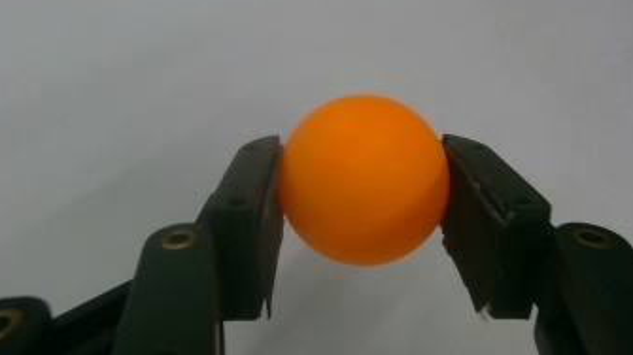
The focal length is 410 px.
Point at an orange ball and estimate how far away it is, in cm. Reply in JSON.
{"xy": [363, 170], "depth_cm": 7.0}
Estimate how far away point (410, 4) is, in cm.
25.2
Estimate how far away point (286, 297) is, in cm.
14.7
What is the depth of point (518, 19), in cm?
26.8
